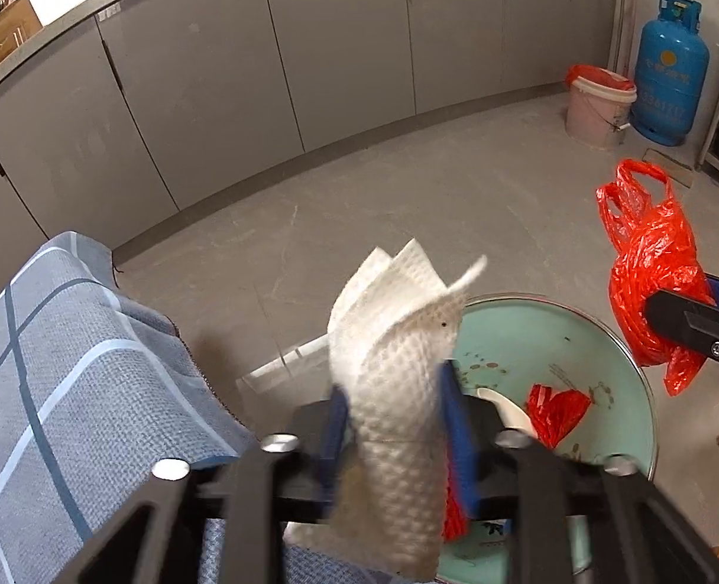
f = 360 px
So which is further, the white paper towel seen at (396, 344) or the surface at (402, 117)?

the surface at (402, 117)

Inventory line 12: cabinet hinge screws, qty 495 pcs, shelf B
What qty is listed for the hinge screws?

The listed quantity is 495 pcs.

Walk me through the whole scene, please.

A gripper in the foreground is holding a folded white paper towel above a round pale green surface with some red plastic on it. Blue plaid fabric is on the left, and another black gripper on the right holds a knotted red plastic bag. Behind them are grey cabinets, a grey floor, a pale bucket with a red liner and a blue gas cylinder.

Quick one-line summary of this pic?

It's an indoor view of grippers handling a white paper towel and a red plastic bag, with grey cabinets behind.

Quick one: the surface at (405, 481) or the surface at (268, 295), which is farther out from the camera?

the surface at (268, 295)

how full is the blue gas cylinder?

Can't tell from the photo.

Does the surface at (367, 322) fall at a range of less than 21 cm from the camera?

yes

